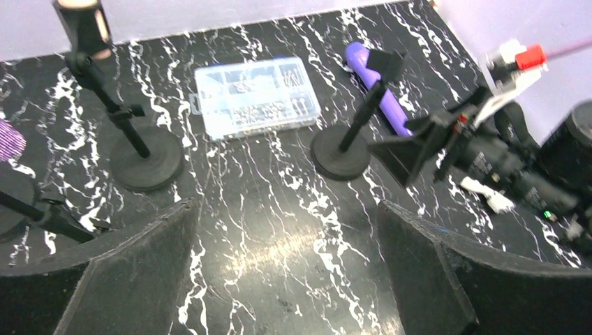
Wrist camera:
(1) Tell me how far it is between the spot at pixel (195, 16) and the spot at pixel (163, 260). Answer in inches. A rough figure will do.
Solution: They're about 24 in apart.
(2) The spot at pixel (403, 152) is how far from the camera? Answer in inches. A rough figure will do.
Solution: 14 in, roughly.
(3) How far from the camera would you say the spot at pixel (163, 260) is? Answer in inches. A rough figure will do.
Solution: Its depth is about 4 in.
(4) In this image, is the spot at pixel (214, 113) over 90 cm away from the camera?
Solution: No
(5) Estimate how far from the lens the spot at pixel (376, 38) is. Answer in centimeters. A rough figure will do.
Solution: I'd estimate 70 cm.
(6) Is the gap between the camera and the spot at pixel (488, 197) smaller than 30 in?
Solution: Yes
